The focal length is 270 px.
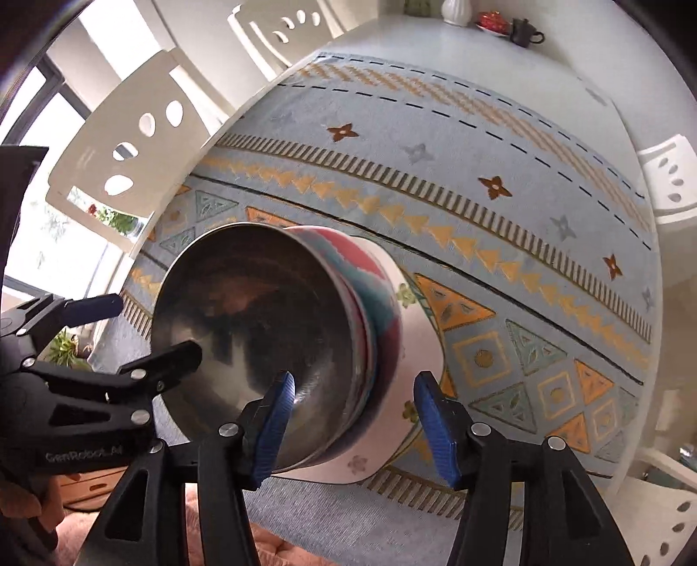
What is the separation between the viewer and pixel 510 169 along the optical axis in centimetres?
25.5

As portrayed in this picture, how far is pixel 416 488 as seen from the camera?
7.45 inches

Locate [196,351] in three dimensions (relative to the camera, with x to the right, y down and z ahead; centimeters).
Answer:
(-8.6, 2.8, 13.2)

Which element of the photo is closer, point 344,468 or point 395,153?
point 344,468

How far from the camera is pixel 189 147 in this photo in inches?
15.17

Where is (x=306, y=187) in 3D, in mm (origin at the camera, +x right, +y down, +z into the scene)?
(-48, -128, 282)

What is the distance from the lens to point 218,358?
0.483 ft

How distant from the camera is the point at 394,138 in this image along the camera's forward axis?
11.19 inches

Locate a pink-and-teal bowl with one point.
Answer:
[370,279]

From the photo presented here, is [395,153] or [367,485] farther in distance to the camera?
[395,153]

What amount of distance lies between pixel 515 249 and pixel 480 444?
0.761 ft

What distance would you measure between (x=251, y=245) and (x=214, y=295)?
0.044 metres

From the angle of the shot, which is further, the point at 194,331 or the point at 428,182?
the point at 428,182

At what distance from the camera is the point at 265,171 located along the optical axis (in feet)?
0.981

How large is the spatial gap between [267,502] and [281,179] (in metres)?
0.357

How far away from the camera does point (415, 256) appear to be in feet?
0.796

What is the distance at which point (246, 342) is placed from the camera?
151mm

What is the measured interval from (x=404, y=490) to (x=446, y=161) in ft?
1.128
